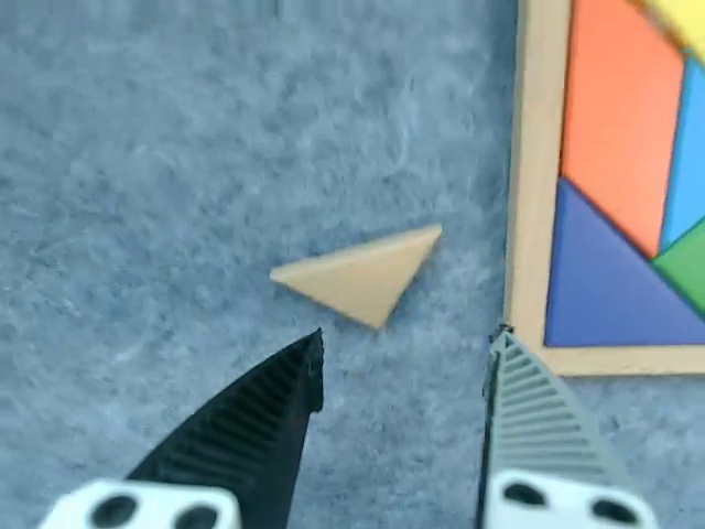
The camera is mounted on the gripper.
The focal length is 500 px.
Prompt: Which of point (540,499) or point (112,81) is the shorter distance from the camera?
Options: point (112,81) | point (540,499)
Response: point (540,499)

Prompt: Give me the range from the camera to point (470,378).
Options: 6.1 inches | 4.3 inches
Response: 6.1 inches

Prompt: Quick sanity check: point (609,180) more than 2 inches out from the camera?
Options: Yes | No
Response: Yes

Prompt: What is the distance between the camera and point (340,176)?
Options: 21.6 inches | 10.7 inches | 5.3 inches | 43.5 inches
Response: 5.3 inches

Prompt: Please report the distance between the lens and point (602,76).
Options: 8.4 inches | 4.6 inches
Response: 4.6 inches

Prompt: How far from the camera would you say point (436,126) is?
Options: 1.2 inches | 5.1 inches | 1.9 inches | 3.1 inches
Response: 5.1 inches

